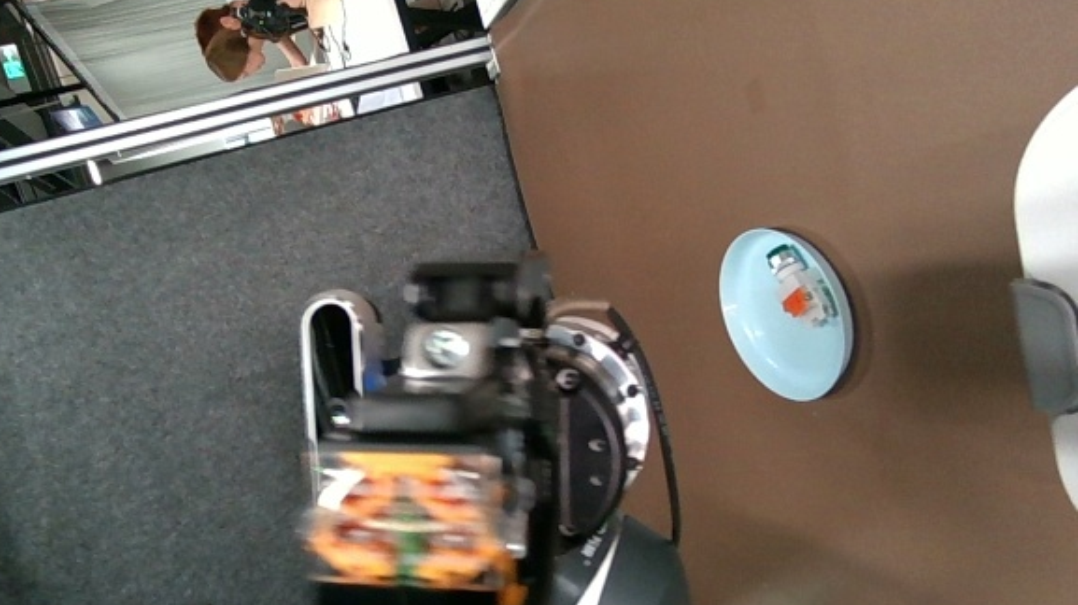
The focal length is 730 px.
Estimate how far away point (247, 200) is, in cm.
126.1
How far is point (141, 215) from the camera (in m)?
1.23
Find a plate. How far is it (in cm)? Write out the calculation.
Position in the image: (798, 359)
Edge pixels: (746, 232), (826, 392)
Apparent size = sqrt((826 - 746)^2 + (392 - 232)^2) = 179 px
Actual size: about 18.1 cm
Depth = focal length * actual size / apparent size = 730 * 18.1 / 179 = 73.8 cm
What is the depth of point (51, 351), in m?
1.22
